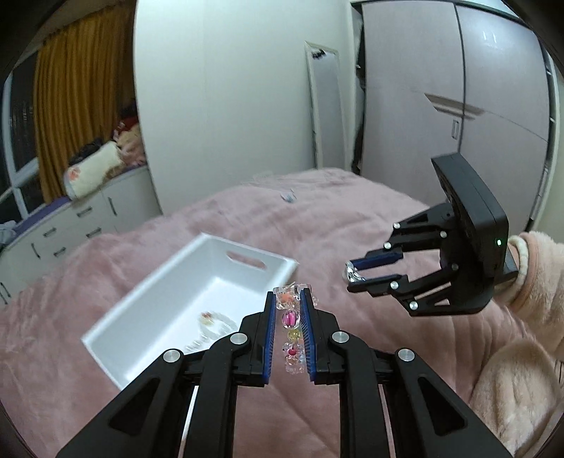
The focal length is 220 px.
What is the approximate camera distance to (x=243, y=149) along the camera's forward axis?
1.252 meters

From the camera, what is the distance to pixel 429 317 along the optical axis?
31.7 centimetres

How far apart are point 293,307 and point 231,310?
0.272 m

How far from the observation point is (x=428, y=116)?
116.3 centimetres

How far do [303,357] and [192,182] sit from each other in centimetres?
122.2

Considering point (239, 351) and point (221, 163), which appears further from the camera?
point (221, 163)

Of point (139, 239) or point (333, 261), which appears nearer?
point (333, 261)

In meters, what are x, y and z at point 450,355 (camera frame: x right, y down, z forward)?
(0.286, 0.193, 0.251)

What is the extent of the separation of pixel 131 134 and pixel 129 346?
56.35 inches

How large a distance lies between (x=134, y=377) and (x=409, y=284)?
38.3 cm

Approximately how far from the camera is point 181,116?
0.898m

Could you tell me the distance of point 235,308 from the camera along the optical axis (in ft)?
1.204

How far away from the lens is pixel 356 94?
1575 mm

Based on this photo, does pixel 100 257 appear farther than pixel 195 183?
No

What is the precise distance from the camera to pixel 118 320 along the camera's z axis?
214 millimetres

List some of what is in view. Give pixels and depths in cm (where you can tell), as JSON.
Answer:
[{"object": "colourful bead bracelet", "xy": [291, 328]}, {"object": "pink blanket", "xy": [353, 218], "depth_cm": 57.7}, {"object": "white tray", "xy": [141, 338], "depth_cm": 25.5}]

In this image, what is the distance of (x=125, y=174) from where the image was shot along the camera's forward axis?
107.3cm

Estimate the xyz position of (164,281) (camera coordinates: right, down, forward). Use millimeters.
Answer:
(-184, 60, 295)
